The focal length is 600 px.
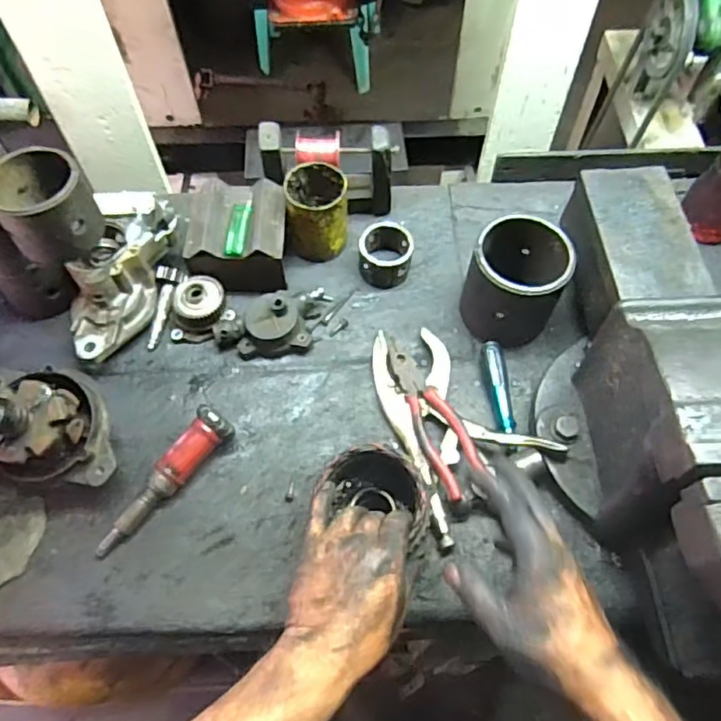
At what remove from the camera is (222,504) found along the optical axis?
26.40 inches

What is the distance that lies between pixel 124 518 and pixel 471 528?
1.215 ft

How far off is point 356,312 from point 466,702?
977 mm

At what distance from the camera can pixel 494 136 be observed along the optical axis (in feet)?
3.108

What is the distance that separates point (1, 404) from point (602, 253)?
2.069 ft

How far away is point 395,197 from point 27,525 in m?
0.612

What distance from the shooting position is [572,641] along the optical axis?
0.405 meters

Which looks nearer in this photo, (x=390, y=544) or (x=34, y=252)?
(x=390, y=544)

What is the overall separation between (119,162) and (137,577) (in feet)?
2.160

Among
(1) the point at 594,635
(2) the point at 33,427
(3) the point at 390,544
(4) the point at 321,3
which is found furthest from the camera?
(4) the point at 321,3

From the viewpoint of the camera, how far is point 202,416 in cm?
66.7

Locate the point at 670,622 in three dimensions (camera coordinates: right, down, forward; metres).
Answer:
(0.277, 0.233, 0.543)

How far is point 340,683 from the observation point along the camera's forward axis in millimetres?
445

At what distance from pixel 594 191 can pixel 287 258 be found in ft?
1.282

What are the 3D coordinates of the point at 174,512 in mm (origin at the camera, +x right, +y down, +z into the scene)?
(-204, 167, 673)

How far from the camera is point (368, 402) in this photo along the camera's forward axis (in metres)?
0.723

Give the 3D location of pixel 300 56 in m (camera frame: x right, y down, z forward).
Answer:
(-0.233, -1.196, 2.308)

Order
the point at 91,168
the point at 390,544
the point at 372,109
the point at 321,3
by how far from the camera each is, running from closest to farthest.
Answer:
the point at 390,544 → the point at 321,3 → the point at 91,168 → the point at 372,109

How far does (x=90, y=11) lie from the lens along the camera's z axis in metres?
0.754

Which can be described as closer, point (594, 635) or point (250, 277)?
point (594, 635)

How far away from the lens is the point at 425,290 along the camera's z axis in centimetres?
79.6

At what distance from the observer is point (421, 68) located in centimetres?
243.5

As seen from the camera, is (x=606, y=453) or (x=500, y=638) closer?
(x=500, y=638)
